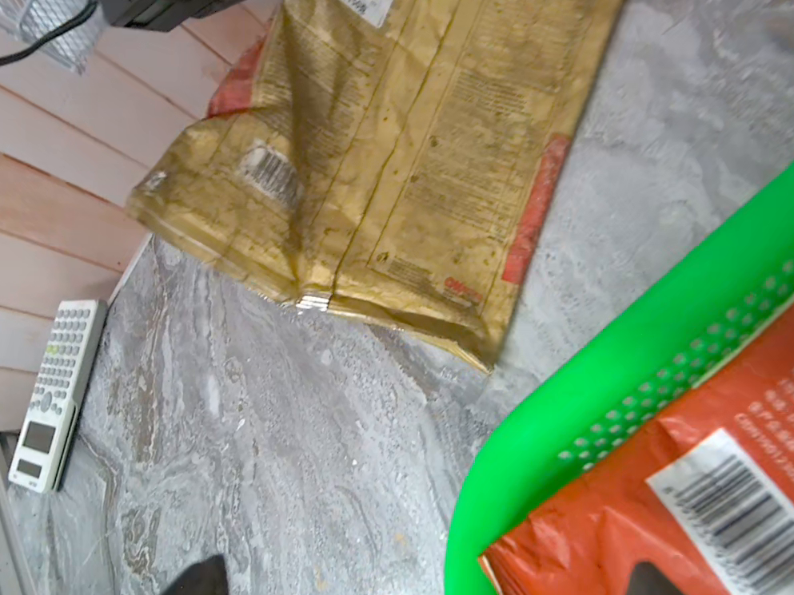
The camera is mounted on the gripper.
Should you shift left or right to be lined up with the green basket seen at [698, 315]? Right.
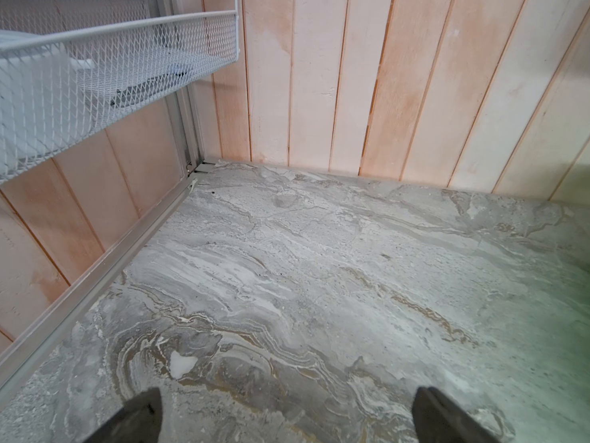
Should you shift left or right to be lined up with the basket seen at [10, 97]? Left.
